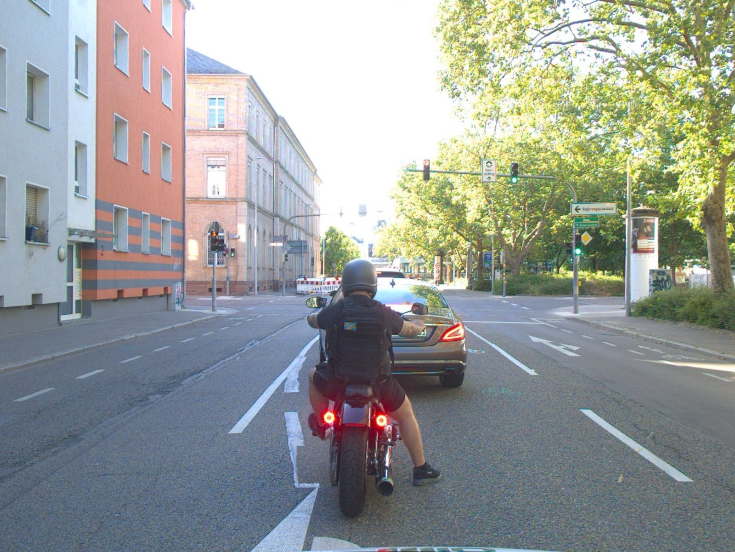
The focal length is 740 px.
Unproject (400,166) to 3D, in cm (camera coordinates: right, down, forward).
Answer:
(334, -1062, 7541)

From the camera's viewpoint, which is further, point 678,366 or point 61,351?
point 61,351

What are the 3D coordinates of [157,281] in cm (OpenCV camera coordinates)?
(-778, 20, 2793)

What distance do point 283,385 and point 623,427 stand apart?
4.70 metres

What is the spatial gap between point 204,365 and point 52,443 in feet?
19.1

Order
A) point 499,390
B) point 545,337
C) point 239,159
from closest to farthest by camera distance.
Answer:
point 499,390 → point 545,337 → point 239,159

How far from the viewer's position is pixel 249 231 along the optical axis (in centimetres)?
5071

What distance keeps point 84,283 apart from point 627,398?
683 inches

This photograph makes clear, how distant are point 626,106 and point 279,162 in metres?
41.7

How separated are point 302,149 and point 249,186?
83.6 feet

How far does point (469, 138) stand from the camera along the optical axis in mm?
52193

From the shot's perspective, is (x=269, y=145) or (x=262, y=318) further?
(x=269, y=145)

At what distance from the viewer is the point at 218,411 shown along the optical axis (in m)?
8.51

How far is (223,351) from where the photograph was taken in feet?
50.5

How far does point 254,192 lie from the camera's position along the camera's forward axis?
51669 millimetres

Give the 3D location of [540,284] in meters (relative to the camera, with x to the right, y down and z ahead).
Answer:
(12.47, 0.61, 53.02)

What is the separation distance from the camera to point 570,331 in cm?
2102

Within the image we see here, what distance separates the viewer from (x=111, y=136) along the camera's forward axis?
23176mm

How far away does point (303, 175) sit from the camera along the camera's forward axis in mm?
80145

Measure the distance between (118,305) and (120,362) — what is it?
1155cm

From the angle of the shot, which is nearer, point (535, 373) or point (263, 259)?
point (535, 373)

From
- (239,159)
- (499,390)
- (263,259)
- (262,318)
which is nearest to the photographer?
(499,390)

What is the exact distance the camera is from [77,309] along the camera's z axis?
21.8 meters
